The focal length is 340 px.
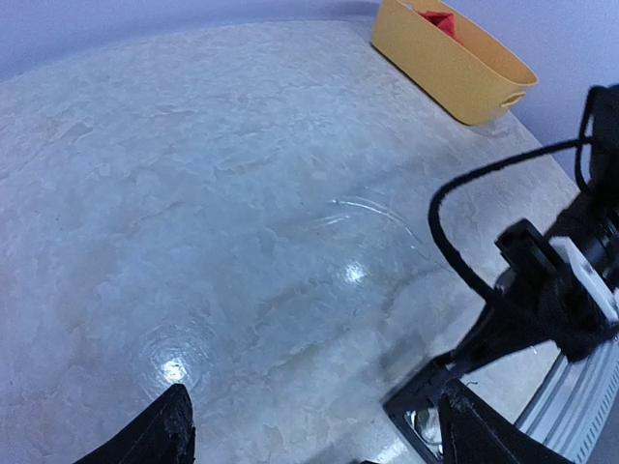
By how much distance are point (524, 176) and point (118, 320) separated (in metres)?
0.601

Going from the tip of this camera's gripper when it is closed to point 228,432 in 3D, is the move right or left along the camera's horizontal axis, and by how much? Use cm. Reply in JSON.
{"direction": "left", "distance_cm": 6.0}

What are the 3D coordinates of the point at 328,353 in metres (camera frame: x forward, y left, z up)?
(0.265, -0.014, -0.098)

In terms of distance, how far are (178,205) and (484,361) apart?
0.285m

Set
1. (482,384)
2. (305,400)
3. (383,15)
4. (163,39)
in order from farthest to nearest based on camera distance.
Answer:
(383,15)
(163,39)
(482,384)
(305,400)

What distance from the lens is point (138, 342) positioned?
229 millimetres

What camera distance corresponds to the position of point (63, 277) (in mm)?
235

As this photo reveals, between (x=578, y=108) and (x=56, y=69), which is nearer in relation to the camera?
(x=56, y=69)

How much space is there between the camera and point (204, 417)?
214 mm

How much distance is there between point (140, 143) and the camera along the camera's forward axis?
32.9cm

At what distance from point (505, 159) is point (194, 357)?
1.689ft

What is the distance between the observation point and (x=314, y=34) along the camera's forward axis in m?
0.560

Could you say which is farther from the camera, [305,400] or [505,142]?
[505,142]

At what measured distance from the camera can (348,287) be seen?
302 mm

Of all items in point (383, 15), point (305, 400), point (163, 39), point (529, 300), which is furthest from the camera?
point (383, 15)

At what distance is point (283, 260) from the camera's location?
0.300 m

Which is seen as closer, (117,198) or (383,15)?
(117,198)

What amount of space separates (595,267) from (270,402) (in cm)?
24.9

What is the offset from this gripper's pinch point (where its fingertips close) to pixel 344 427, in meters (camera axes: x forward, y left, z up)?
(0.140, -0.025, -0.101)

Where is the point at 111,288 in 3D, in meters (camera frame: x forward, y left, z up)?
(0.245, 0.162, -0.046)

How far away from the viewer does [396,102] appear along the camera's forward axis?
19.41 inches

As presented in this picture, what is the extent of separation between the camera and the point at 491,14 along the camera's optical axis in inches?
24.46

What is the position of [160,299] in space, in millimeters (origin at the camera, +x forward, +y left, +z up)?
(252, 120, -53)

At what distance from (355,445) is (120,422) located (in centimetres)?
17.8

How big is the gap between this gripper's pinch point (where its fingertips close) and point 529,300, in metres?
0.156

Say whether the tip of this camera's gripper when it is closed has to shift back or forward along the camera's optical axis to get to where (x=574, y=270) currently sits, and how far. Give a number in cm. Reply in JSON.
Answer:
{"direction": "forward", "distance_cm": 3.9}

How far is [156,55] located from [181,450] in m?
0.505
